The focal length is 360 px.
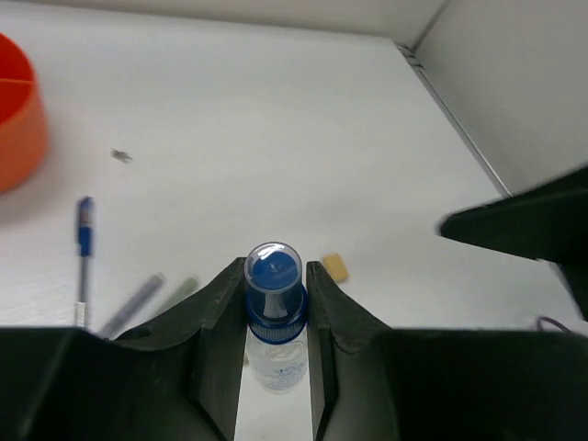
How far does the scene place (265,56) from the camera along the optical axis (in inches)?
23.77

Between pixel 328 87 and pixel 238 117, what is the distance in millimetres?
201

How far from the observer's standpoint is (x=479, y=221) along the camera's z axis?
187 millimetres

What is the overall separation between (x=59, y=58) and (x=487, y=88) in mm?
775

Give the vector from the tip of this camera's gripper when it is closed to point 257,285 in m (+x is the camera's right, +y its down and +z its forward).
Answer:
(-0.005, 0.003, -0.031)

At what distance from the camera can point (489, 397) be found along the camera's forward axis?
0.030 metres

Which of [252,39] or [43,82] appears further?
[252,39]

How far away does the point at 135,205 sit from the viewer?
0.389 metres

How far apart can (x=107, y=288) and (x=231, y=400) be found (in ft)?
0.925

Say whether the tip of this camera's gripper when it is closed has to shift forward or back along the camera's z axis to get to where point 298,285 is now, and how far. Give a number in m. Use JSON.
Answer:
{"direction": "back", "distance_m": 0.028}

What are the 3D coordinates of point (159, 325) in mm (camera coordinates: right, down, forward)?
(-29, 22, 80)

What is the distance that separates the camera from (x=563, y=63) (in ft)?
2.081

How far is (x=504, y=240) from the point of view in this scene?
0.194 meters

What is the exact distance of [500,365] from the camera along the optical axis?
32mm

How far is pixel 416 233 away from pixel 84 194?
433 mm

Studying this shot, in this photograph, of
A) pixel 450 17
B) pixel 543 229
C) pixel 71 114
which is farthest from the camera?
pixel 450 17

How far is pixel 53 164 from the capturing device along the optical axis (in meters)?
0.376

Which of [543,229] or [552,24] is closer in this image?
[543,229]

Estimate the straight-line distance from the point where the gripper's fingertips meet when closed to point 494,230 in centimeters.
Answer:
12.2

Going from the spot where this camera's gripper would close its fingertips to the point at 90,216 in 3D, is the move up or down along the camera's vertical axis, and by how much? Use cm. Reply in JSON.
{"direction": "up", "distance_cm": 2.7}

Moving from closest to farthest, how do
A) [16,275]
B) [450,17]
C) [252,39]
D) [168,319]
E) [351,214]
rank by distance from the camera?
1. [168,319]
2. [16,275]
3. [351,214]
4. [252,39]
5. [450,17]

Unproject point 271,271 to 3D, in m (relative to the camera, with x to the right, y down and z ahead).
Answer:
(-0.006, 0.015, 0.121)

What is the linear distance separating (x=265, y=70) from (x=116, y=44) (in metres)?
0.221

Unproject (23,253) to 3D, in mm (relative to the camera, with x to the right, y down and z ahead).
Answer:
(-245, 25, 325)

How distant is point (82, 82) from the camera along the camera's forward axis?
0.441 meters

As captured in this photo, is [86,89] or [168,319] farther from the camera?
[86,89]

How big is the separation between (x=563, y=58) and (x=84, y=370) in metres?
0.844
